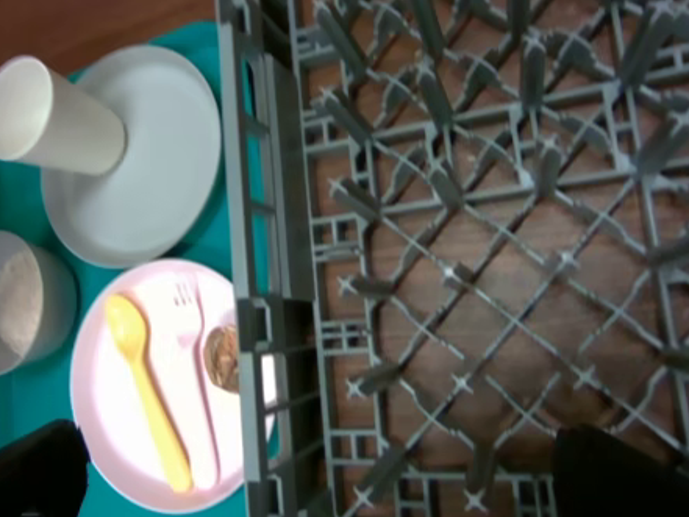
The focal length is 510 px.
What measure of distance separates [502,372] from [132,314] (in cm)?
27.9

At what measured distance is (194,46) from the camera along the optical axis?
1.368 feet

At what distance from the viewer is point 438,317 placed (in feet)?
1.071

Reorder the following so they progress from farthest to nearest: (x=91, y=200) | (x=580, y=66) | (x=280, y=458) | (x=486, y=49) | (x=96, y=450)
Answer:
1. (x=91, y=200)
2. (x=96, y=450)
3. (x=486, y=49)
4. (x=580, y=66)
5. (x=280, y=458)

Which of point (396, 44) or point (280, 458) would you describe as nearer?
point (280, 458)

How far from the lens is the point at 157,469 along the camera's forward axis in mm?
386

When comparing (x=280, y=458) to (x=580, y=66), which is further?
(x=580, y=66)

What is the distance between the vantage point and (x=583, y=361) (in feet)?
0.971

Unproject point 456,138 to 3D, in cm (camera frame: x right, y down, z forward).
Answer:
(7.2, -7.8, 33.3)

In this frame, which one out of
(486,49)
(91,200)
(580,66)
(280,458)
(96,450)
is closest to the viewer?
(280,458)

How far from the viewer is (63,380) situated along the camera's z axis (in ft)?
1.412

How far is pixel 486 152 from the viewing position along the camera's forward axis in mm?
319

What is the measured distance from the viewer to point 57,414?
42.9 cm

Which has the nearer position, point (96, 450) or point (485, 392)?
point (485, 392)

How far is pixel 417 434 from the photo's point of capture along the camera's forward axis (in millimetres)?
318

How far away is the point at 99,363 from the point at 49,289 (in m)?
0.072

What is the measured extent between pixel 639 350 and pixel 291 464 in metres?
0.205

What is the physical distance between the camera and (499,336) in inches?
12.22

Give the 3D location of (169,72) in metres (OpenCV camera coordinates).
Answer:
(-0.146, -0.155, 0.417)

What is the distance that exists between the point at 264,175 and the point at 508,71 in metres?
0.169

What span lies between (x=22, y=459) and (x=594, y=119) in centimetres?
32.1

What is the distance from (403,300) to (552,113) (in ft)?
0.479

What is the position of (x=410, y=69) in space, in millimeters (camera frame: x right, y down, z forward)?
(43, -126, 342)
